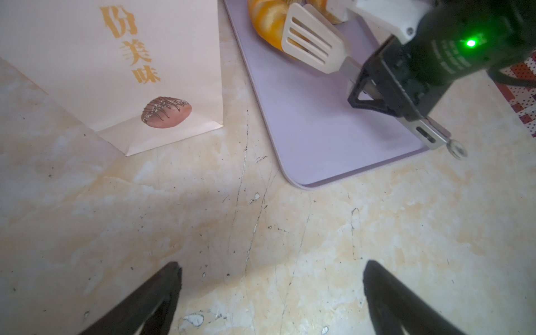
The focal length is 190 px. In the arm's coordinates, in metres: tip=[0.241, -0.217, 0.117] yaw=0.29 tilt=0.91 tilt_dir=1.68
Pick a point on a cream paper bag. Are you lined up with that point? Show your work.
Cream paper bag: pixel (123, 59)
Going straight down, the gripper lands at: (246, 265)
Gap right in the picture: about -0.097 m
Gap up in the picture: about 0.117 m
Picture right, in the arm's axes = (cos(yaw), sin(yaw)) = (cos(0.29), sin(0.29)) = (0.958, 0.286)
Picture up, in the arm's axes = (-sin(yaw), cos(yaw)) = (-0.286, 0.958)
Move = gap right * picture right + gap up * picture up = -0.097 * (0.958, 0.286) + 0.117 * (-0.286, 0.958) = (-0.126, 0.084) m
Goal = tip + move = (0.241, -0.217) + (-0.126, 0.084) = (0.115, -0.133) m
Length of the move = sqrt((-0.126)^2 + 0.084^2) = 0.151 m
Lined up (within 0.02 m)? 0.151 >= 0.02, so no
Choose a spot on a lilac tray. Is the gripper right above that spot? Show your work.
Lilac tray: pixel (332, 141)
Going straight down, the gripper lands at: (246, 265)
Gap right in the picture: about 0.113 m
Gap up in the picture: about 0.146 m
Picture right, in the arm's axes = (cos(yaw), sin(yaw)) = (cos(0.29), sin(0.29)) = (0.958, 0.286)
Picture up, in the arm's axes = (-sin(yaw), cos(yaw)) = (-0.286, 0.958)
Move = gap right * picture right + gap up * picture up = 0.113 * (0.958, 0.286) + 0.146 * (-0.286, 0.958) = (0.066, 0.172) m
Goal = tip + move = (0.241, -0.217) + (0.066, 0.172) = (0.307, -0.045) m
Length of the move = sqrt(0.066^2 + 0.172^2) = 0.184 m
Lined up (within 0.02 m)? 0.184 >= 0.02, so no
